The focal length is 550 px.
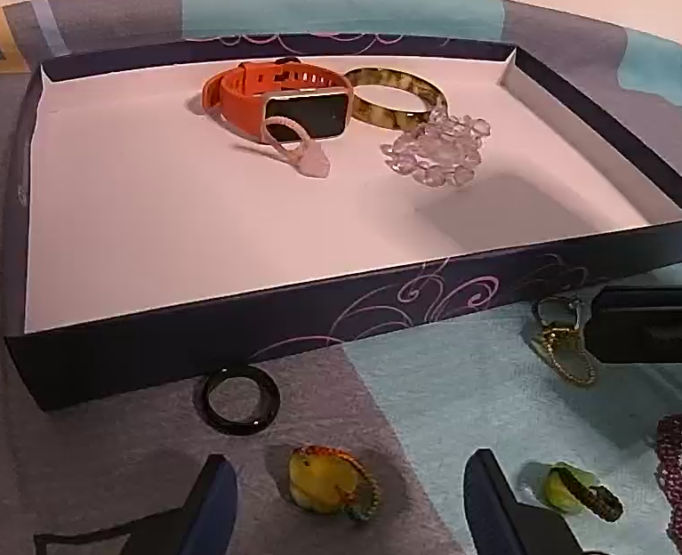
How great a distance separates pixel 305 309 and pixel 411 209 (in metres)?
0.094

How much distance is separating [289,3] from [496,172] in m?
0.185

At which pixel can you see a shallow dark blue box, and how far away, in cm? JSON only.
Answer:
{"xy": [345, 321], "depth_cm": 16.2}

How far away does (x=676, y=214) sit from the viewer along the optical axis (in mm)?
249

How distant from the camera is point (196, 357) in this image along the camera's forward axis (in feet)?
0.481

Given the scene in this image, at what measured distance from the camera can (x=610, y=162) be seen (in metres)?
0.285

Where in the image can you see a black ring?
(238,401)

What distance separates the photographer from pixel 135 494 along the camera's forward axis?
0.125 m

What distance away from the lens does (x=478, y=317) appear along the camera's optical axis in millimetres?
190

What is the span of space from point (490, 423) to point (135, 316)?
0.107m

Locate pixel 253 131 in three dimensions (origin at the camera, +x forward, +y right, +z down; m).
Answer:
(0.241, -0.039, -0.067)

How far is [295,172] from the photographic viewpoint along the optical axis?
23.2 centimetres

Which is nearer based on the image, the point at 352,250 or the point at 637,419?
the point at 637,419

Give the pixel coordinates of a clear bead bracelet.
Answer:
(437, 147)

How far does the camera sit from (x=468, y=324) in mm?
187

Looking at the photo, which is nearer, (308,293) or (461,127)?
(308,293)

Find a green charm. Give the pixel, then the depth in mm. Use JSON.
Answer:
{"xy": [560, 493], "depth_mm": 137}

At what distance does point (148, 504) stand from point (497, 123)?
0.274 meters

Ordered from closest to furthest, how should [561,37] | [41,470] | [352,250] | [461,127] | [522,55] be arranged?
[41,470] < [352,250] < [461,127] < [522,55] < [561,37]

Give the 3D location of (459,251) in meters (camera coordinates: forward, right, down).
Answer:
(0.213, 0.047, -0.011)

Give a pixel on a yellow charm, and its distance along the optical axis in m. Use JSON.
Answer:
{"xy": [330, 480], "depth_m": 0.128}

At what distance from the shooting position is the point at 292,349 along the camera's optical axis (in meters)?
0.163

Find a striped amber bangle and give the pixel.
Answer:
[397, 98]
